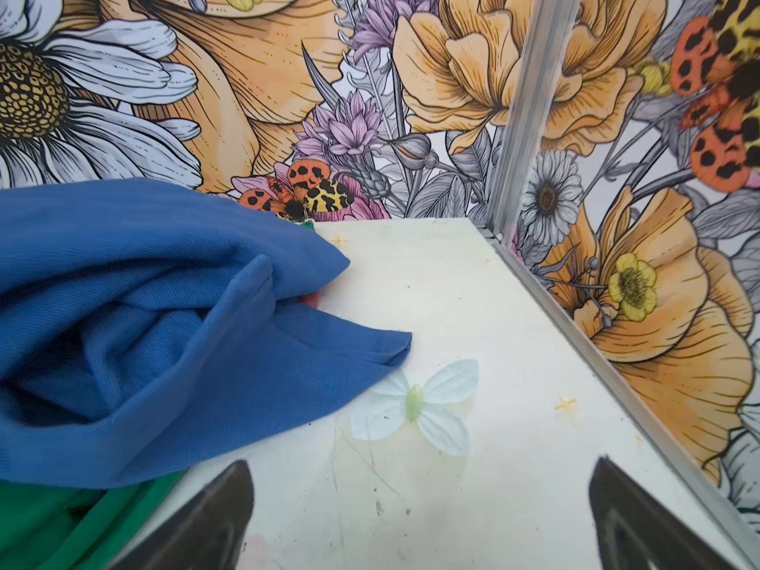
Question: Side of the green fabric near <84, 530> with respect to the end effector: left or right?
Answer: left

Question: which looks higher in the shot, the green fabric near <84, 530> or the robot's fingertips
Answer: the robot's fingertips

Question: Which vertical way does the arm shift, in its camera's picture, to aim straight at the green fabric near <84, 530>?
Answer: down

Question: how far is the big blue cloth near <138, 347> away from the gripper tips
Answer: 7.3 inches

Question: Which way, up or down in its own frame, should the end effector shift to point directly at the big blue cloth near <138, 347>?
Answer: down

